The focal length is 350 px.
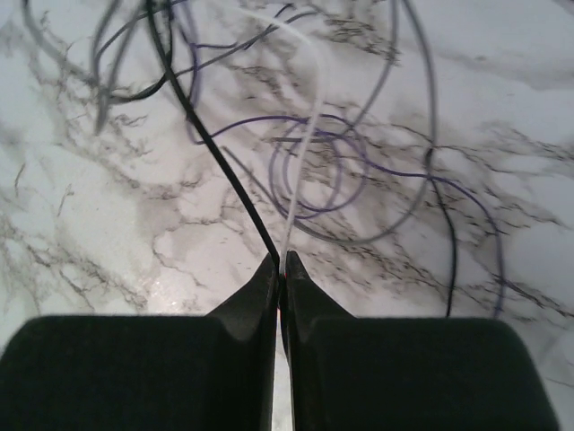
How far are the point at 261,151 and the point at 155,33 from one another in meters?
0.152

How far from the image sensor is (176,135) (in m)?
0.287

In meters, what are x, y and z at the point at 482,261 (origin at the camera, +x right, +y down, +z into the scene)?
(0.125, 0.029, 0.226)

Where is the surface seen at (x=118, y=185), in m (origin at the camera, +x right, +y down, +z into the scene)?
(-0.141, -0.026, 0.291)

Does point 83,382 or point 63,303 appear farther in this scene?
point 63,303

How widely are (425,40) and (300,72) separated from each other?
94mm

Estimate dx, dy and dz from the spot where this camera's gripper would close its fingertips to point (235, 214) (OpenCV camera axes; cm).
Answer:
(-3.4, -2.0, 11.7)

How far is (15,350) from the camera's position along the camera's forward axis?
0.104ft

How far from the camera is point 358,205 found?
0.248 metres

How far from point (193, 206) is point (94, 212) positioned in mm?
90

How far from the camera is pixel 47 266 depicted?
29.3cm

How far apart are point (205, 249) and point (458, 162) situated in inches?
7.52

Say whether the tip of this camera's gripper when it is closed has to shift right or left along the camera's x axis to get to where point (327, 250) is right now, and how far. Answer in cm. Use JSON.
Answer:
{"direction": "right", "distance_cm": 3.3}

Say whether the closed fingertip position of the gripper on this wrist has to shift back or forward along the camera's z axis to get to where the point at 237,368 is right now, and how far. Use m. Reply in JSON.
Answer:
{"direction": "back", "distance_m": 0.103}

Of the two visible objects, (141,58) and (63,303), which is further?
(141,58)

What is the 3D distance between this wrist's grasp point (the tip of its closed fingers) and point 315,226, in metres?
0.107

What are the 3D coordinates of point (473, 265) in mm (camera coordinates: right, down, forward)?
(120, 31, 227)

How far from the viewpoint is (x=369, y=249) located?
0.242 m

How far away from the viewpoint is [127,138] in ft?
0.973

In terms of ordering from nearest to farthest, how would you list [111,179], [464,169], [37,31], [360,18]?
[464,169] < [360,18] < [111,179] < [37,31]

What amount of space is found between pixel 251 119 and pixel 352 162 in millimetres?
86

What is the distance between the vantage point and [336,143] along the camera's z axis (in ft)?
0.849

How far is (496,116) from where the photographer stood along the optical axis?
0.239 m

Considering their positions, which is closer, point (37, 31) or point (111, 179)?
point (111, 179)

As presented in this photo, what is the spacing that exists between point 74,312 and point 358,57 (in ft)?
0.984

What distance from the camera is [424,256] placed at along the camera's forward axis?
0.768 ft

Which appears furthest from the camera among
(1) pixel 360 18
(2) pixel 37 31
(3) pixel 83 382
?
(2) pixel 37 31
